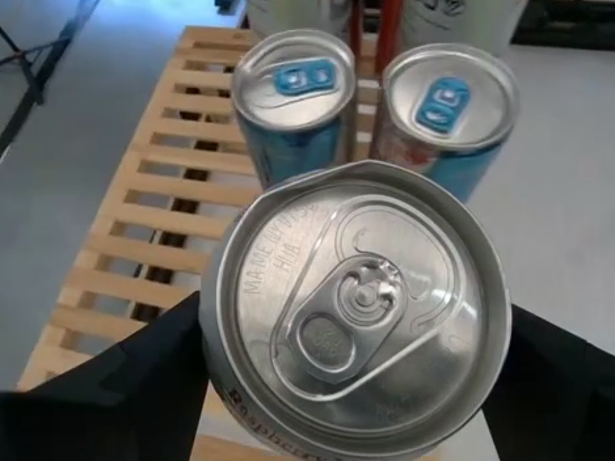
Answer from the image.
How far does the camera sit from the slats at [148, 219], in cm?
Close to 29.2 cm.

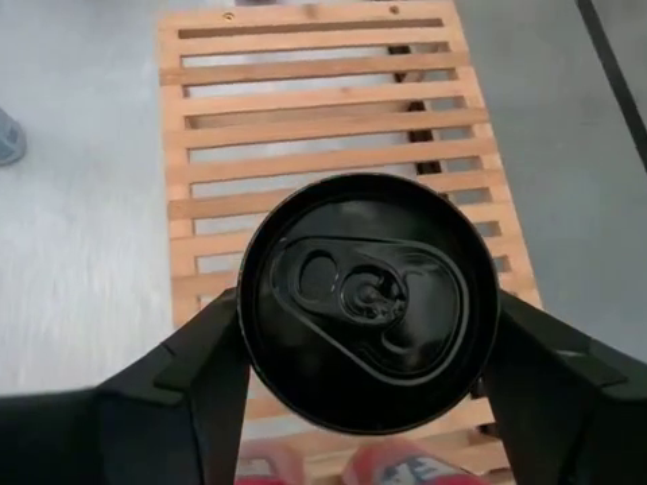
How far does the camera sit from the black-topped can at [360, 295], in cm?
Close to 9.2 cm.

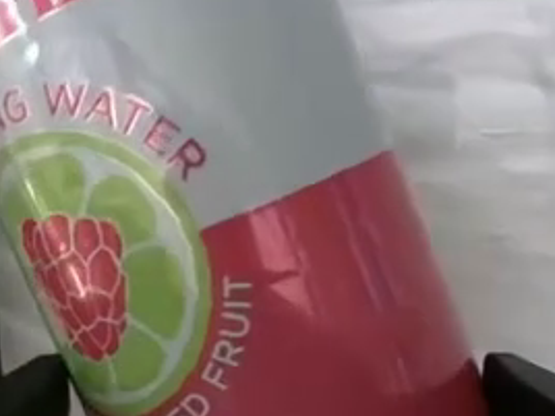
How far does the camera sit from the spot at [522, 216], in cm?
Close to 14.8 cm.

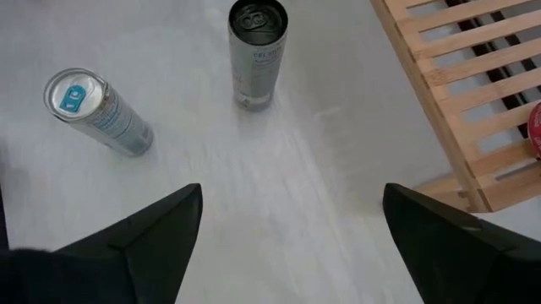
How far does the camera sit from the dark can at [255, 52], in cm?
Close to 25.9 cm.

